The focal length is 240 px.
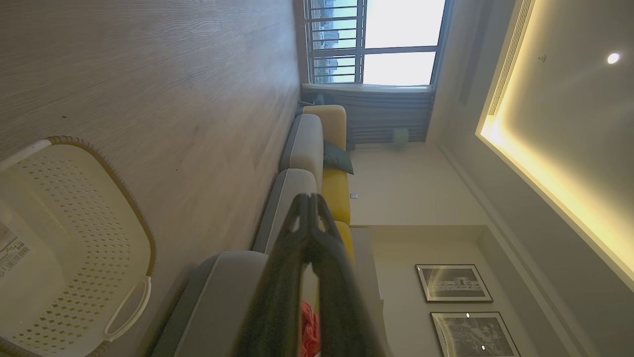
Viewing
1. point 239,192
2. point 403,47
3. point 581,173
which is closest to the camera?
point 239,192

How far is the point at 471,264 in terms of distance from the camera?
281.4 centimetres

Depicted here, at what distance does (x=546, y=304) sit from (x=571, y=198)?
1078 mm

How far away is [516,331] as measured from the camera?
7.297 feet

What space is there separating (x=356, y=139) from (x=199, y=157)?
3631 millimetres

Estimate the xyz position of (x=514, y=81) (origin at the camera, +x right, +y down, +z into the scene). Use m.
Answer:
(2.622, -1.175, 3.065)

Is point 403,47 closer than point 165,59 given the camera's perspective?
No

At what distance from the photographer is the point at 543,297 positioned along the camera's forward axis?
2.183 m

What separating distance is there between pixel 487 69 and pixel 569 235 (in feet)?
8.047

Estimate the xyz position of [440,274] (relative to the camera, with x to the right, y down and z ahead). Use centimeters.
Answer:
(143.0, 117.8, 271.7)

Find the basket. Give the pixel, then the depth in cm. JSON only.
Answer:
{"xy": [74, 248], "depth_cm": 42.7}

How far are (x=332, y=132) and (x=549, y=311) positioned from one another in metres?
2.885

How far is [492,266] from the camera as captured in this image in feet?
9.014

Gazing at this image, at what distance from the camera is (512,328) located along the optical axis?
2.244 m

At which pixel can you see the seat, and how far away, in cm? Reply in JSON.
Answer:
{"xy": [218, 297], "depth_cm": 67.8}

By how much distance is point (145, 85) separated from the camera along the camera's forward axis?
2.159ft

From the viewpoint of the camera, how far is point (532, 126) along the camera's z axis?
9.209ft

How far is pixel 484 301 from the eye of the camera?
8.105ft

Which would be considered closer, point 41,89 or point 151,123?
point 41,89
